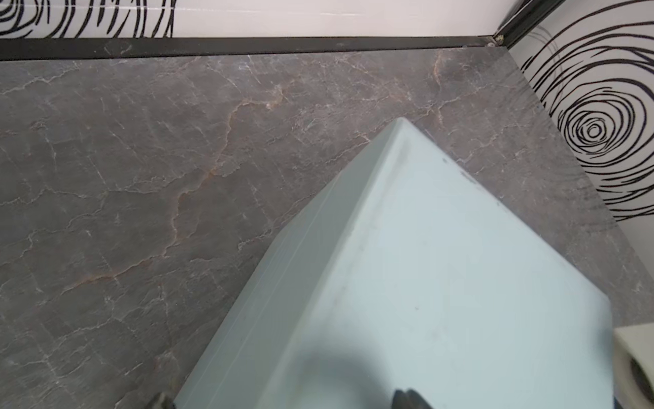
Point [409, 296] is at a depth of 119 mm.
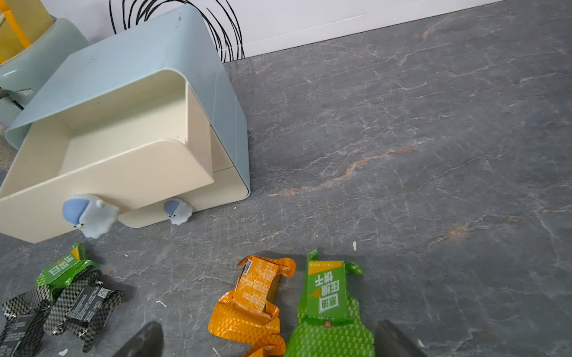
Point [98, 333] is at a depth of 248 mm.
